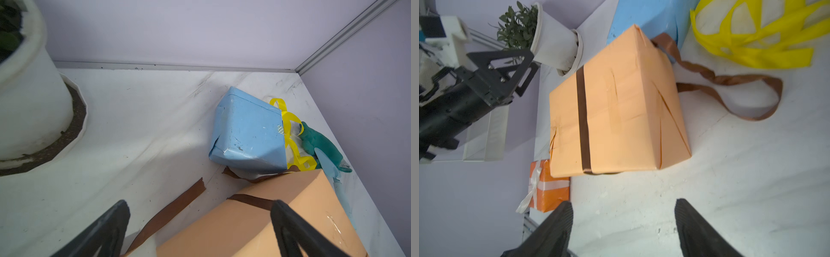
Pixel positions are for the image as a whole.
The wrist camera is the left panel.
Q1. Ignoring left-right and up-down, how far ahead of the fingers along the gripper's axis is the plant pot located at <33, 100>?
A1. 0.080 meters from the fingertips.

Q2. Please say whether the plant pot located at <33, 100> lies to the right of the robot's hand. True or false?
A2. false

Q3. For the hand to aim right at the plant pot located at <33, 100>, up or down according to its camera?
A3. Looks like up.

